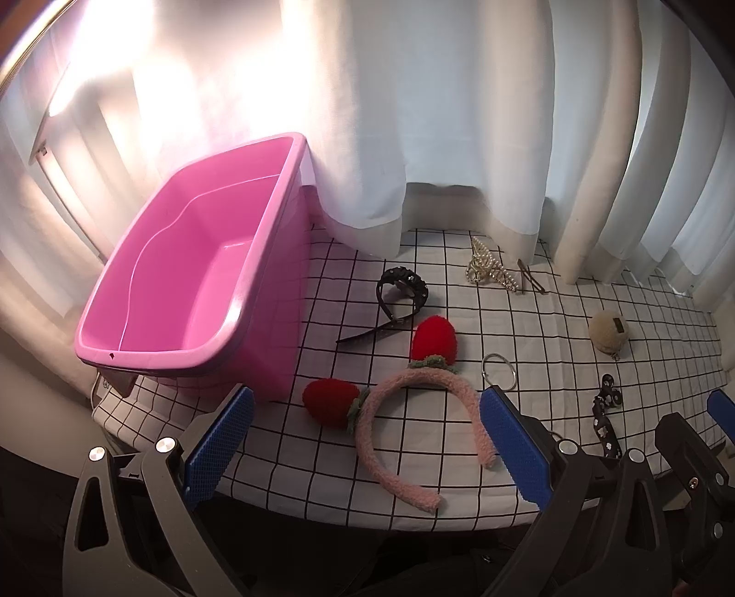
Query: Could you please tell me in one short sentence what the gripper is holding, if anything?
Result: The gripper does not appear to be holding anything.
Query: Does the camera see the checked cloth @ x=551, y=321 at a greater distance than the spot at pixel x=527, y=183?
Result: yes
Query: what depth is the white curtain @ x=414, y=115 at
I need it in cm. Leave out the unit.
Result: 32.2
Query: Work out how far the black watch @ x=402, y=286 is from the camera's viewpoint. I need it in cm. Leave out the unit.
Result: 38.2
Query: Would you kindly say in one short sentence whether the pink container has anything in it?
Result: The pink container looks empty.
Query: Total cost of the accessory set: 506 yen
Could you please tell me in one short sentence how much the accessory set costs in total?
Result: The accessory set costs 506 yen in total.
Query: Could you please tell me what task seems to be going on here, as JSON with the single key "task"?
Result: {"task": "tidying hair accessories and small items into a pink bin"}
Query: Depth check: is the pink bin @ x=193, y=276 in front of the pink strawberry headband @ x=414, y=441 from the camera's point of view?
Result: no
